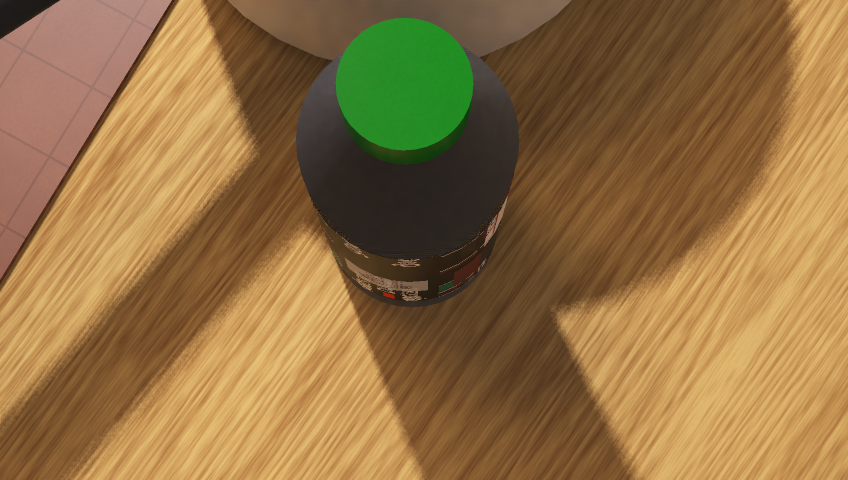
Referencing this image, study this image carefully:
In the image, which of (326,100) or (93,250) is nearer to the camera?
(326,100)

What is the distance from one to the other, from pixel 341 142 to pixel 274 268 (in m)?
0.14

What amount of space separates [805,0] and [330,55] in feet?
0.53

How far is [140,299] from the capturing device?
1.478 feet

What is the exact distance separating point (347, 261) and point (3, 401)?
0.13m

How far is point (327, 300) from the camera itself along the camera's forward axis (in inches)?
17.72

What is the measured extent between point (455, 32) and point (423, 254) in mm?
103

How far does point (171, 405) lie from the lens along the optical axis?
44.4 cm

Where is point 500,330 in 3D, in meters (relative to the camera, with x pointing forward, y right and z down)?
(0.448, 0.025, 0.030)

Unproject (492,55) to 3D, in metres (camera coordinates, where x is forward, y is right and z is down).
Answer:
(0.465, 0.023, -0.062)

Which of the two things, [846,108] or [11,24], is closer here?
[11,24]

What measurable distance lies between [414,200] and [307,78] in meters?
0.15

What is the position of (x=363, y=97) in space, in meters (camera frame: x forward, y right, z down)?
(0.299, -0.013, -0.031)

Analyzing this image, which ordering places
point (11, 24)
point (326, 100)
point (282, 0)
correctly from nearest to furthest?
point (326, 100) → point (11, 24) → point (282, 0)

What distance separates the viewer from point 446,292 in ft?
1.42

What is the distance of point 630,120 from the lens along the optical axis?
461mm

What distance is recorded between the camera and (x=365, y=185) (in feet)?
1.07

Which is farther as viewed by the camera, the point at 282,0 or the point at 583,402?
the point at 583,402

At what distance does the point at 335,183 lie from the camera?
1.090 ft

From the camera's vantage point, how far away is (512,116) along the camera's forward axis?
0.34 metres

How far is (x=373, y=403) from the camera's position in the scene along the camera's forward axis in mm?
444

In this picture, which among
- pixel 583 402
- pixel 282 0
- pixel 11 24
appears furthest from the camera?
pixel 583 402

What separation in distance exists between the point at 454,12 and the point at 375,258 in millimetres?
87
